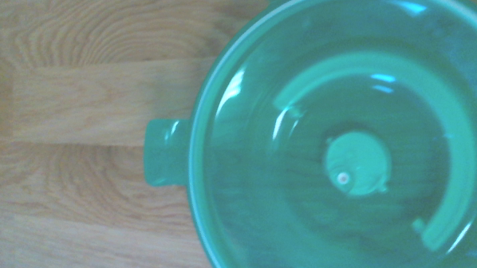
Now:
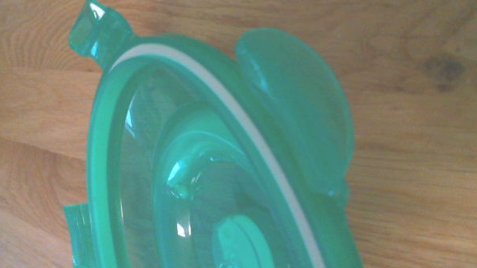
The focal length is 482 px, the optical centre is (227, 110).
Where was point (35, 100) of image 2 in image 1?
[74, 98]
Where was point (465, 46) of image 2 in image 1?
out of view
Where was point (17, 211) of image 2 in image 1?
[63, 213]
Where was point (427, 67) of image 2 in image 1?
out of view
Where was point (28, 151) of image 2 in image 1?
[70, 150]
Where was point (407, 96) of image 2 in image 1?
out of view
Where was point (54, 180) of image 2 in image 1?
[112, 173]
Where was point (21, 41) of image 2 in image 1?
[46, 40]
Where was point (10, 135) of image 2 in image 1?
[42, 138]
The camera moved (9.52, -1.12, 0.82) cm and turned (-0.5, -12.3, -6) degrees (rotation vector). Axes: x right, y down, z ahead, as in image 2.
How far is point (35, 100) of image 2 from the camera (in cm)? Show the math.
In image 1: (74, 98)
Lens distortion: small
Corrected for the turn = (74, 98) rotated by (0.5, 12.3, 6) degrees = (184, 84)
Shift in x = 184 − 35 = 149 px
Pixels from centre = 184 − 227 = -43 px
Depth = (focal length × move right − pixels from centre × move ahead) ÷ shift = (482 × 9.52 − (-43) × 0.82) ÷ 149 = (4588.64 − (-35.26)) ÷ 149 = 4623.9 ÷ 149 = 31.0 cm
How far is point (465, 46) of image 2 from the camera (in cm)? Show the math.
In image 1: out of view, so can't triangulate
Estimated depth ≈ 14.3 cm
